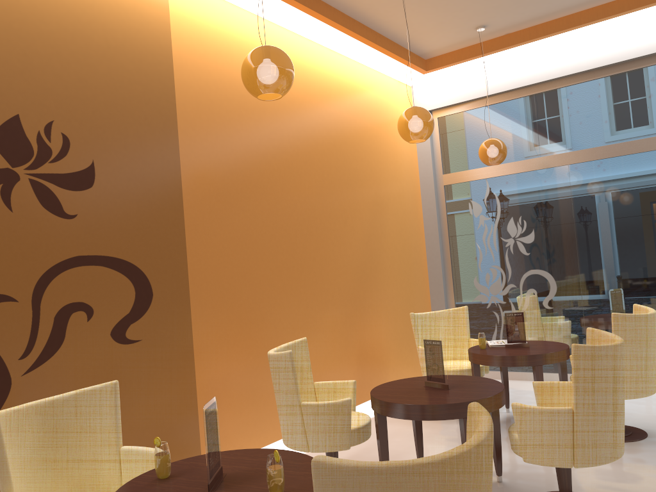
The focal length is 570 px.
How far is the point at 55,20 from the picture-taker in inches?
140

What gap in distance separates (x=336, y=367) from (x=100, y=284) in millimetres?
2695

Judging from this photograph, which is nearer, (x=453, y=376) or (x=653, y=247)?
(x=453, y=376)

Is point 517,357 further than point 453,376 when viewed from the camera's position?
Yes

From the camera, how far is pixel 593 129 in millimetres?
6373

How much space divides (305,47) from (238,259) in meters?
2.40

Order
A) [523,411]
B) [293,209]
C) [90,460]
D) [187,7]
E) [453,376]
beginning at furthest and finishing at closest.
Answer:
[293,209], [187,7], [453,376], [523,411], [90,460]

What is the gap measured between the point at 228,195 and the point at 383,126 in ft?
9.42

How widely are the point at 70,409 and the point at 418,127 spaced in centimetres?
313

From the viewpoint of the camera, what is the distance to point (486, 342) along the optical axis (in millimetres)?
5703

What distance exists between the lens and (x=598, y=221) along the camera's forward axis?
20.8 ft

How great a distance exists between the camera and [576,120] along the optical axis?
6474mm

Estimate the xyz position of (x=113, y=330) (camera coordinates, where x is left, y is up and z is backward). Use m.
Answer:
(1.40, -0.55, -3.69)

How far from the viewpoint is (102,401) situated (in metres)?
3.01

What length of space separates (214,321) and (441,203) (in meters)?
4.02

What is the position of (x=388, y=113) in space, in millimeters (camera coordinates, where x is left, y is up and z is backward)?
(-747, 1641, -7014)

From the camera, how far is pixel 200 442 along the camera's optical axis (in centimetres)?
418

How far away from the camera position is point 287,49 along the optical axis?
5.48 meters

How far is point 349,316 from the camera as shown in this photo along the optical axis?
591 centimetres

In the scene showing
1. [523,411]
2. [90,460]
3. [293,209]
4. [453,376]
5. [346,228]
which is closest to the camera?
[90,460]

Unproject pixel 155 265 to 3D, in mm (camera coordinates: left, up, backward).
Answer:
(1214, -138, -4009)

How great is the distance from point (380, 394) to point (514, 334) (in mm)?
1983

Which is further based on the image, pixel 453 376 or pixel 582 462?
pixel 453 376
